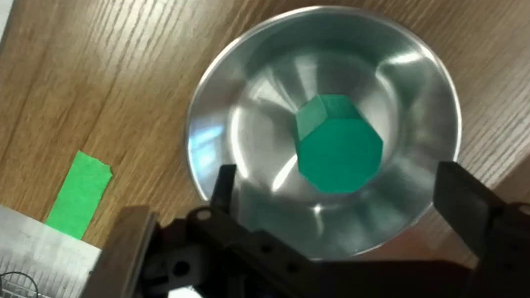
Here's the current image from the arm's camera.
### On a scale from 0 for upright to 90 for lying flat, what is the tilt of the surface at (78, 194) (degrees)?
89°

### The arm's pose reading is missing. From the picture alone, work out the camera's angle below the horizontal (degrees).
66°

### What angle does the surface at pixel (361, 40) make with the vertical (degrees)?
35°

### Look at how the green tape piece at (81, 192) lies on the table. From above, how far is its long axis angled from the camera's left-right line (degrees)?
59°

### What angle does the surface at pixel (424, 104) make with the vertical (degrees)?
44°

